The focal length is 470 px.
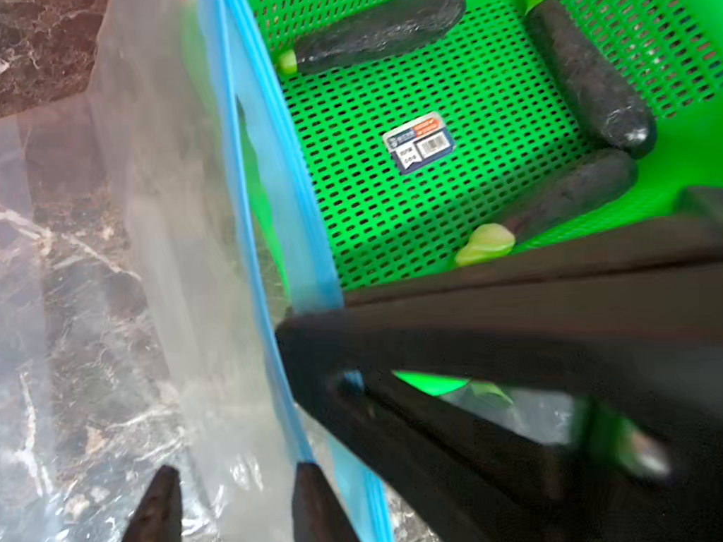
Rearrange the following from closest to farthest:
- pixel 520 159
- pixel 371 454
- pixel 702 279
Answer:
pixel 702 279, pixel 371 454, pixel 520 159

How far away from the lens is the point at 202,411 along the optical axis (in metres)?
0.30

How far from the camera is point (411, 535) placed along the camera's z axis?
1.145ft

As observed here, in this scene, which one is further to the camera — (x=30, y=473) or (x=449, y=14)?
(x=449, y=14)

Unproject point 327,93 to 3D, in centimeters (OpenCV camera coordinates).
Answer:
(-2.9, -13.3, 37.5)

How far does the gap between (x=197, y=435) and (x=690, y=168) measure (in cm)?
39.3

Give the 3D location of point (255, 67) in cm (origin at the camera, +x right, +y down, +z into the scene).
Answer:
(-2.4, -4.3, 10.1)

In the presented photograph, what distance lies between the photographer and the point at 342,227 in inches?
14.18

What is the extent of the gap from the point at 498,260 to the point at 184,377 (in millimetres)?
256

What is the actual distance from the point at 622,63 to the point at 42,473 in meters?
0.52

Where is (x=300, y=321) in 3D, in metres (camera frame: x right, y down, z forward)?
(-0.014, 0.010, 0.105)

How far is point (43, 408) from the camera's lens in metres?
0.27

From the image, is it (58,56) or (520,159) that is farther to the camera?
(520,159)

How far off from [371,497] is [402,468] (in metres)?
0.03

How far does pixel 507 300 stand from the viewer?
8.6cm

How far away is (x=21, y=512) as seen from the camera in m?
0.26

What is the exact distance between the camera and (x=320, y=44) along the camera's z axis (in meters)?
0.35

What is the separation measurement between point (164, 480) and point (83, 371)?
9.48 inches

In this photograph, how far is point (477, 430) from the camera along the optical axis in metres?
0.11

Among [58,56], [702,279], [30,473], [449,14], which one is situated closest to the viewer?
[702,279]

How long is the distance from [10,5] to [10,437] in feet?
0.96

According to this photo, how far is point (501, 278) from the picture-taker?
0.09m

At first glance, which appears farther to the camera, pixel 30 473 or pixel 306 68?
pixel 306 68
